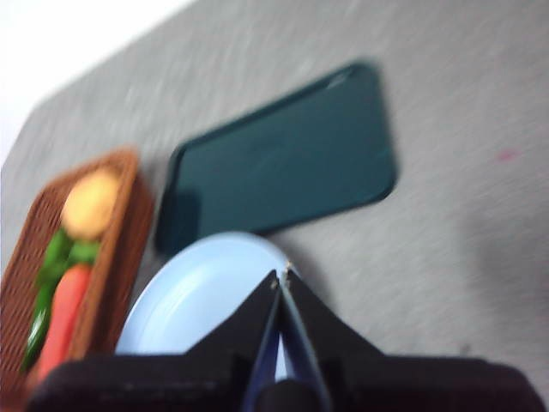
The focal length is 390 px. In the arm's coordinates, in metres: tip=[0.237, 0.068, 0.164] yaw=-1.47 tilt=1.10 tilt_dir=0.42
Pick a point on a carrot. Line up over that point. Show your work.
Carrot: pixel (63, 319)
Spot straight below the gripper: (413, 388)
Offset right in the picture ≈ -0.313 m
Offset up in the picture ≈ 0.083 m
Picture right, in the arm's axes = (cos(yaw), sin(yaw)) = (cos(-1.47), sin(-1.47)) = (0.101, -0.995)
Picture up, in the arm's axes = (-sin(yaw), cos(yaw)) = (0.995, 0.101)
Move = offset right · picture right + offset up · picture up = -0.313 · (0.101, -0.995) + 0.083 · (0.995, 0.101) = (0.051, 0.320) m
Goal = tip + move = (0.237, 0.068) + (0.051, 0.320) = (0.288, 0.388) m
Length of the move = √(0.051² + 0.320²) = 0.324 m
Lined up already (within 0.02 m)? 0.324 ≥ 0.02, so no
